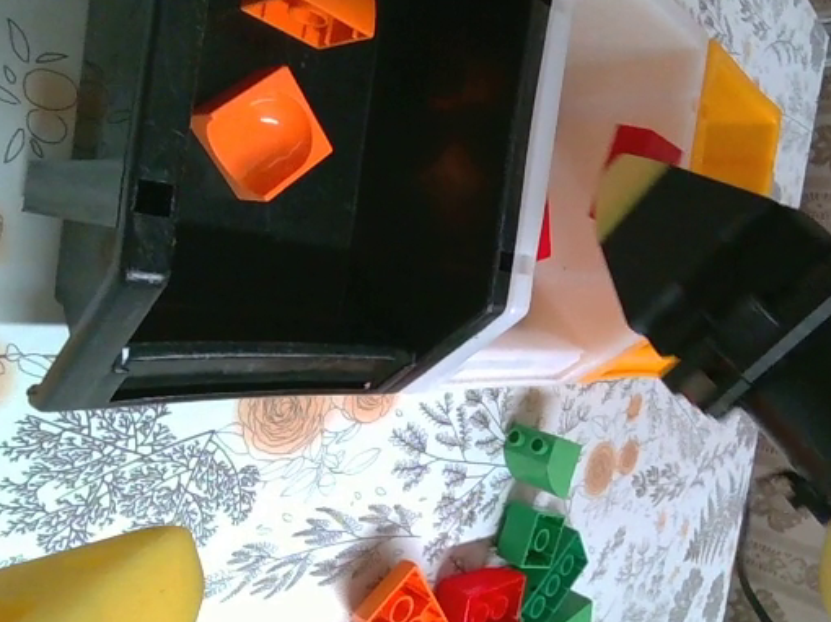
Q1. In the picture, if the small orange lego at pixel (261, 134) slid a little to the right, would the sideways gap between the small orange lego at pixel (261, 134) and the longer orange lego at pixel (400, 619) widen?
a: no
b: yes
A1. a

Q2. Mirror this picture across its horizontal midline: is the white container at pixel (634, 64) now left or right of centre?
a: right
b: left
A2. a

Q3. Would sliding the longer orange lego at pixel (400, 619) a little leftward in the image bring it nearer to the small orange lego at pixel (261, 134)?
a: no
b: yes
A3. b

